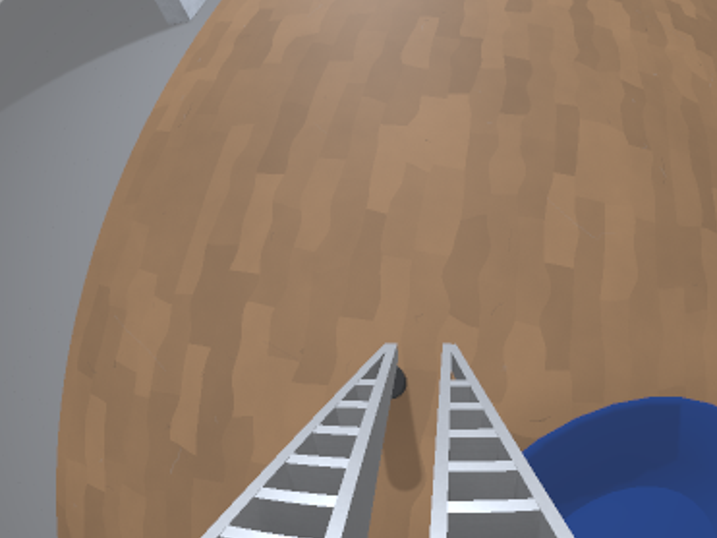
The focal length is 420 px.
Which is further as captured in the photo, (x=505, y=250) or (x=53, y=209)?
(x=53, y=209)

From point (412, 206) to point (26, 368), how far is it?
5.020ft

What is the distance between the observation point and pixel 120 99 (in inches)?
54.95

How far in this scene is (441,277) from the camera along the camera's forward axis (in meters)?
0.211

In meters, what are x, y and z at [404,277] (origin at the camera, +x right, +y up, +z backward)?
(0.024, -0.004, -0.214)

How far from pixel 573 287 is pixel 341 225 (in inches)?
5.12

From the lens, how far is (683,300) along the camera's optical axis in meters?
0.184

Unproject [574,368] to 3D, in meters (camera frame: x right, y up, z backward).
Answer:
(0.108, -0.050, -0.185)

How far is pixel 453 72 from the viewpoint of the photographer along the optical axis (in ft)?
0.837

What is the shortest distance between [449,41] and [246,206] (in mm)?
180

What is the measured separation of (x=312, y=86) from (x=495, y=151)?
0.433ft

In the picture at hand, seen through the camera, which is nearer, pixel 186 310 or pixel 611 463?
pixel 611 463

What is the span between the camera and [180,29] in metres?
1.478

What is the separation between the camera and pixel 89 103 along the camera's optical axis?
1.439 m

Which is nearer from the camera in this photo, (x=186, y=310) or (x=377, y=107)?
(x=186, y=310)

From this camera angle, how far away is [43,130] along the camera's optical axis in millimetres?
1466

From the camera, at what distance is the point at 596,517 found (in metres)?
0.155

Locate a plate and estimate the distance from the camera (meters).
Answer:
(673,515), 0.145 meters
